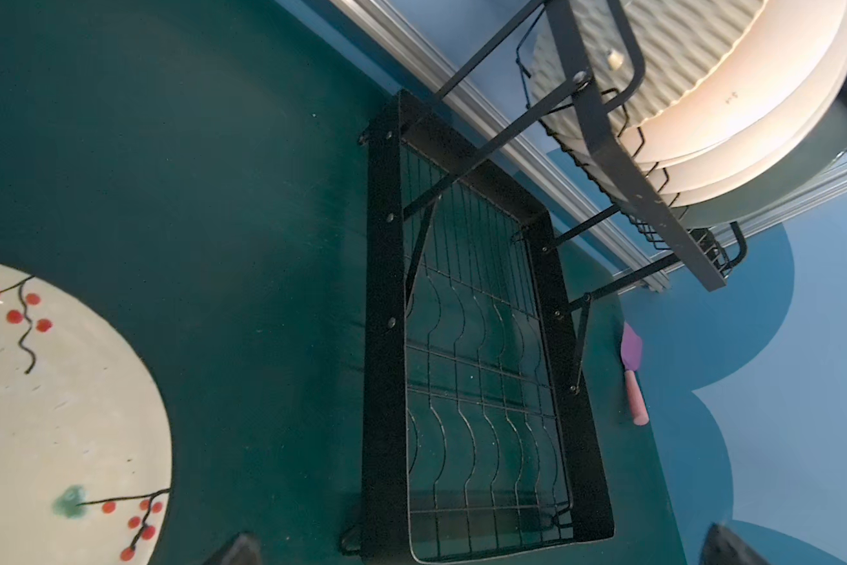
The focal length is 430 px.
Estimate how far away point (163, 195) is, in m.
0.292
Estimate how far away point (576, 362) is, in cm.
51.6
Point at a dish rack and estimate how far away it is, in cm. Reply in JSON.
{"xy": [483, 476], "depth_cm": 42.5}
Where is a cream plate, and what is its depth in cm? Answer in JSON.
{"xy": [19, 419], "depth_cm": 20.3}
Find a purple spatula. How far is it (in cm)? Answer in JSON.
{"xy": [629, 346], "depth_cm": 80.5}
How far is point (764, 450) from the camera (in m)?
0.717
